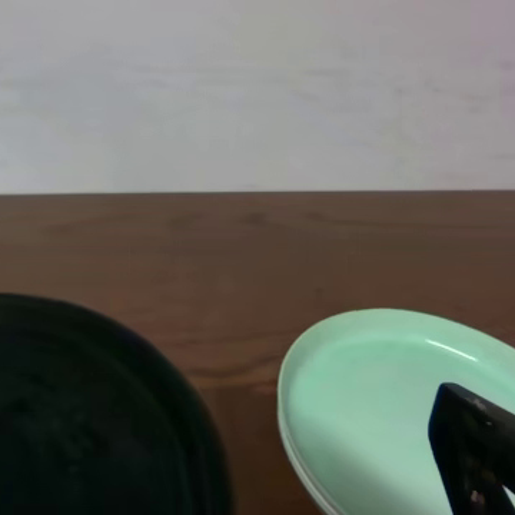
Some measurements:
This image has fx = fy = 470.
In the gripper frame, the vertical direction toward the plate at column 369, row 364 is down.
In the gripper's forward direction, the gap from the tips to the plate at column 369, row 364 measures 18 cm.
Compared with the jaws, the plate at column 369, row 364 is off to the right.
